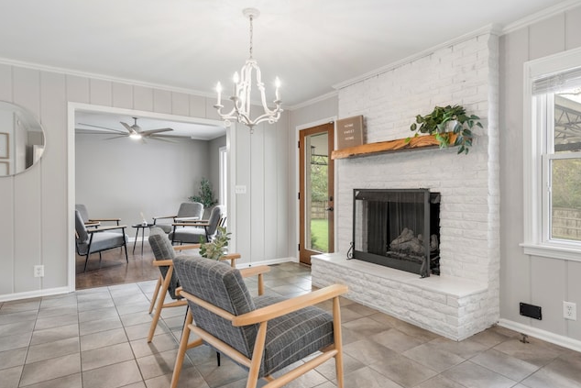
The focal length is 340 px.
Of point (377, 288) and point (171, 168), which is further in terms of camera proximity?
point (171, 168)

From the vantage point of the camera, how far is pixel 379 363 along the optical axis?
2.28m

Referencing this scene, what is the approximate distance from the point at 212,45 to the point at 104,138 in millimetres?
5398

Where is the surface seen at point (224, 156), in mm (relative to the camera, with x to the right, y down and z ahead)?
(-1565, -898, 8113)

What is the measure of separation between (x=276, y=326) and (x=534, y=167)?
237 centimetres

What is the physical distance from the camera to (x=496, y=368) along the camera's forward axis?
222 cm

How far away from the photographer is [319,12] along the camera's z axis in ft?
8.37

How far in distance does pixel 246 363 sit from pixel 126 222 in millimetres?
6918

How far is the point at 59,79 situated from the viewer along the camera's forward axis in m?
3.76

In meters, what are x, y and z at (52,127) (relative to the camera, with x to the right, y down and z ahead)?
(-2.62, -0.74, 3.74)

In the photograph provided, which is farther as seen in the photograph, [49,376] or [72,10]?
[72,10]

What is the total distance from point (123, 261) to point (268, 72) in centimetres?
390

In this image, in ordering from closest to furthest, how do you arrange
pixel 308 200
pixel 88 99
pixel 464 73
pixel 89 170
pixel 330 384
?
pixel 330 384, pixel 464 73, pixel 88 99, pixel 308 200, pixel 89 170

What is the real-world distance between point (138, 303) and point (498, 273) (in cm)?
342

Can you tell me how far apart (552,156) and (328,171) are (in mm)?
2707

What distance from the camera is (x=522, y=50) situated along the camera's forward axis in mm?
2743

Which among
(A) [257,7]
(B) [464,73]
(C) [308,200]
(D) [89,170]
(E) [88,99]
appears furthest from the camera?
(D) [89,170]

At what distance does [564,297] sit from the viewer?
2.51m

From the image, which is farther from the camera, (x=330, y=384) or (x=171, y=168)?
(x=171, y=168)

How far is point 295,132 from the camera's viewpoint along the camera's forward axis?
539 centimetres

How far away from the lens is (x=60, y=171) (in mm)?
3784

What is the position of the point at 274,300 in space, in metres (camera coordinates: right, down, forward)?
(-0.10, 0.68, 2.19)

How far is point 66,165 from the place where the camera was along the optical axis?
3.82 m
